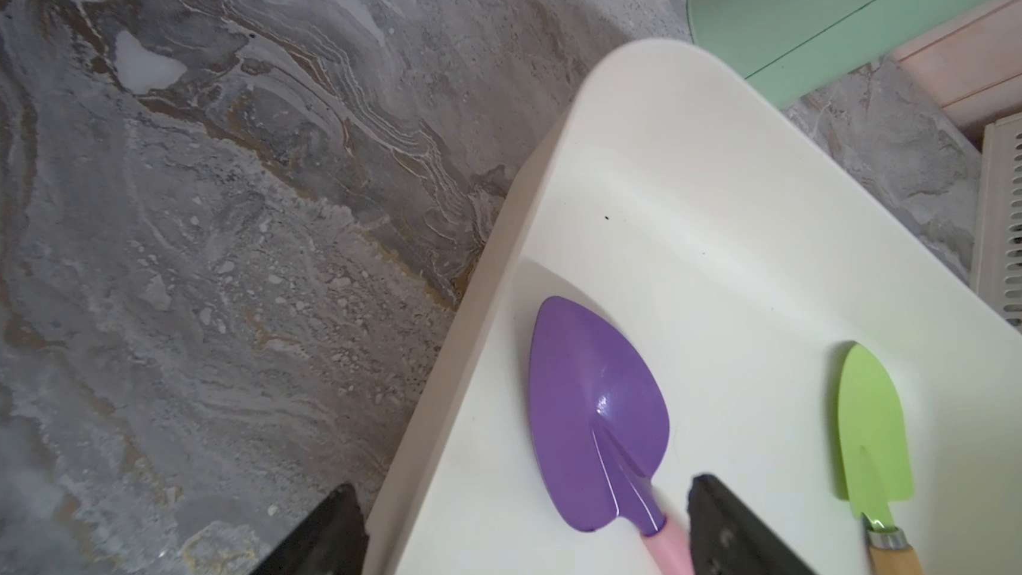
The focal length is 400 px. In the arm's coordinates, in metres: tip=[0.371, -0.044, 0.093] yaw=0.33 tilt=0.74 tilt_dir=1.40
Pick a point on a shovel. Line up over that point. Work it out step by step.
Shovel: pixel (598, 414)
Where the gripper would land: (452, 427)
Gap right in the image ≈ 0.062 m
Gap up in the image ≈ 0.003 m
Image right, in the arm's axes = (cos(yaw), sin(yaw)) = (cos(0.33), sin(0.33)) = (0.946, 0.324)
Image up, in the arm's axes = (-sin(yaw), cos(yaw)) = (-0.324, 0.946)
Move = gap right * image right + gap up * image up = 0.062 * (0.946, 0.324) + 0.003 * (-0.324, 0.946) = (0.058, 0.023) m
Target = tip + move = (0.371, -0.044) + (0.058, 0.023) = (0.429, -0.021) m
Distance to move = sqrt(0.058^2 + 0.023^2) = 0.062 m
Lined up already (within 0.02 m)? 0.062 >= 0.02, so no
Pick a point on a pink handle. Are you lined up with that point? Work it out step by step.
Pink handle: pixel (666, 546)
Where the gripper would land: (452, 427)
Gap right in the image ≈ 0.099 m
Gap up in the image ≈ -0.055 m
Image right, in the arm's axes = (cos(yaw), sin(yaw)) = (cos(0.33), sin(0.33)) = (0.946, 0.324)
Image up, in the arm's axes = (-sin(yaw), cos(yaw)) = (-0.324, 0.946)
Move = gap right * image right + gap up * image up = 0.099 * (0.946, 0.324) + (-0.055) * (-0.324, 0.946) = (0.111, -0.020) m
Target = tip + move = (0.371, -0.044) + (0.111, -0.020) = (0.482, -0.064) m
Distance to move = sqrt(0.111^2 + (-0.020)^2) = 0.113 m
Lined up (within 0.02 m)? 0.113 >= 0.02, so no
